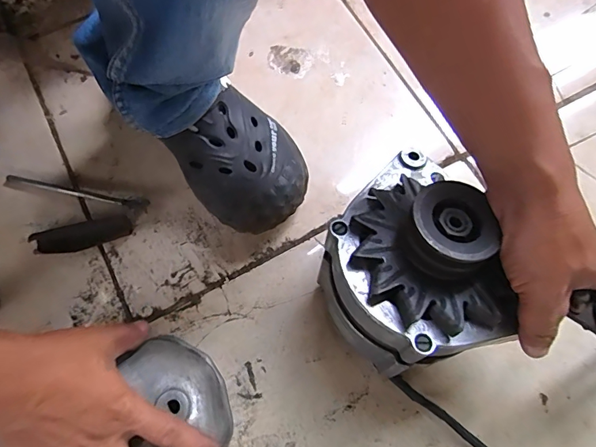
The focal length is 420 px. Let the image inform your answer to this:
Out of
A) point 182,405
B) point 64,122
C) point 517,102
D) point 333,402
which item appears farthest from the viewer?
point 64,122

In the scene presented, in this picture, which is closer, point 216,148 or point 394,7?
point 394,7

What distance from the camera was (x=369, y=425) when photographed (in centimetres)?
38.3

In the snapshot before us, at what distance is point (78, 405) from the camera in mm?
263

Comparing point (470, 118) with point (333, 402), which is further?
point (333, 402)

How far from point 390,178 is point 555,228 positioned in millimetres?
139

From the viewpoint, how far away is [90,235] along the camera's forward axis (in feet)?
1.485

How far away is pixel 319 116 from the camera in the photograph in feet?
1.626

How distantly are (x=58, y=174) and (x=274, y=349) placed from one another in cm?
31.4

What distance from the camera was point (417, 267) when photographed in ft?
0.948

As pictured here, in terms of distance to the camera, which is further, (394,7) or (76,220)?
(76,220)

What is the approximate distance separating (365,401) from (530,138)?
0.896 feet

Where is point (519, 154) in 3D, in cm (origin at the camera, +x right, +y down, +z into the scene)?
(12.7, -4.0, 23.9)

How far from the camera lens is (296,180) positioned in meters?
0.427

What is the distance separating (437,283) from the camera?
28.9 centimetres

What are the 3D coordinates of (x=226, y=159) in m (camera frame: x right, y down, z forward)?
(-0.071, -0.064, 0.416)

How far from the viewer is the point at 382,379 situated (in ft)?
1.297

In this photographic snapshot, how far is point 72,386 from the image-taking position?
260 millimetres

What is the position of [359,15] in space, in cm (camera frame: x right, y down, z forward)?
(7.9, -26.8, 53.8)

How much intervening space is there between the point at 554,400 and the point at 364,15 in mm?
476

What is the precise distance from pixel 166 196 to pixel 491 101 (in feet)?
1.134

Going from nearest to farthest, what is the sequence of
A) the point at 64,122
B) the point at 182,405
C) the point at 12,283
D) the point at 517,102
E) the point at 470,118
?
the point at 517,102 < the point at 470,118 < the point at 182,405 < the point at 12,283 < the point at 64,122
